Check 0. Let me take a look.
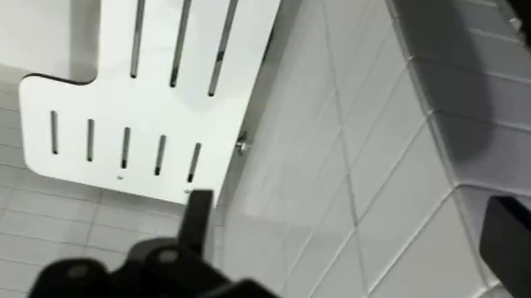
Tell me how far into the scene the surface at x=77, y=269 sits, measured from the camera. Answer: 11 cm.
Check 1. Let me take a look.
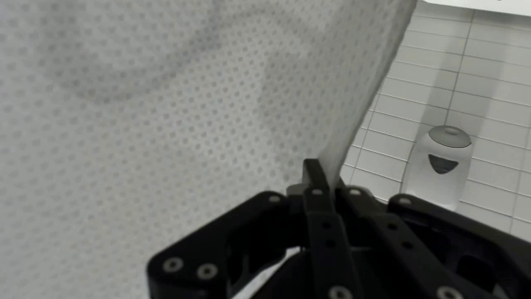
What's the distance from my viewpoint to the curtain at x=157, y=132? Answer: 18 cm.
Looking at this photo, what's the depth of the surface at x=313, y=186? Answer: 13 cm.
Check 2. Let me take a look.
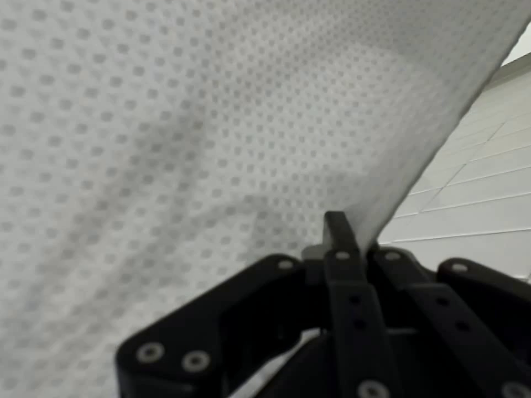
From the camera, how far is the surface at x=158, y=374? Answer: 8 cm.
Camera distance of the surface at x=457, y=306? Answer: 10 cm.
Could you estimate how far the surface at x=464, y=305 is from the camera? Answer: 10 cm.
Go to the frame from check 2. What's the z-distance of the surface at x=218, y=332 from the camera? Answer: 9 cm.
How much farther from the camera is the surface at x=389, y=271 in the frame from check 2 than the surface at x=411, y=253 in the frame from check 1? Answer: 3 cm.
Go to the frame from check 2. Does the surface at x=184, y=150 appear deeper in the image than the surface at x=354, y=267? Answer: Yes.
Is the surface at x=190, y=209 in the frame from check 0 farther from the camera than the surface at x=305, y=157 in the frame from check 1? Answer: No.
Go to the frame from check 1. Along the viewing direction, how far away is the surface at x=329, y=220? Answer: 10 cm.
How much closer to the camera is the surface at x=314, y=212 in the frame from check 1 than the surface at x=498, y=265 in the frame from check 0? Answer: 5 cm.
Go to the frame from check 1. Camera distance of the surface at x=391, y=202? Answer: 12 cm.
